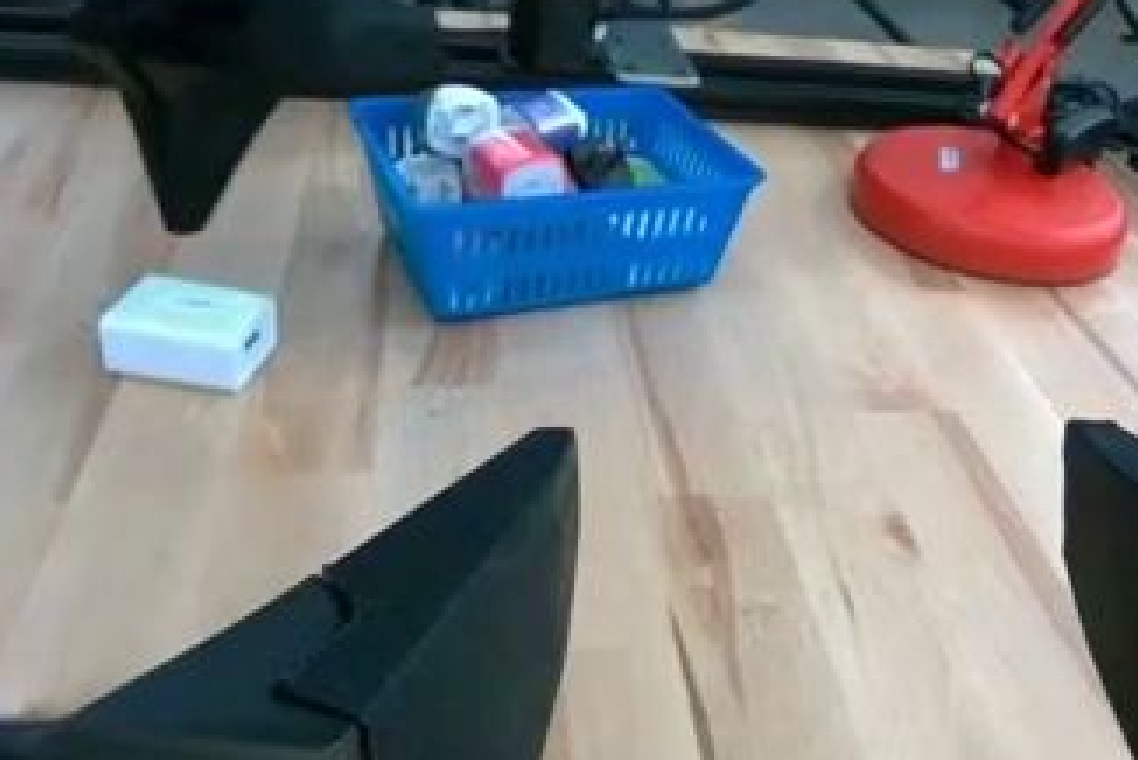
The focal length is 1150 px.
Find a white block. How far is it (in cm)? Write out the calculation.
Position in the image: (187, 334)
Edge pixels: (179, 384), (195, 284)
Size in the image = √((195 − 179)² + (384 − 284)²) = 101 px
Real size ≈ 3.7 cm
Distance = focal length × real size ÷ size in the image = 1150 × 3.7 ÷ 101 = 42.1 cm
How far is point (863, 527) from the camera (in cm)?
38.4
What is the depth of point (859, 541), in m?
0.377
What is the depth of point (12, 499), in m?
0.337
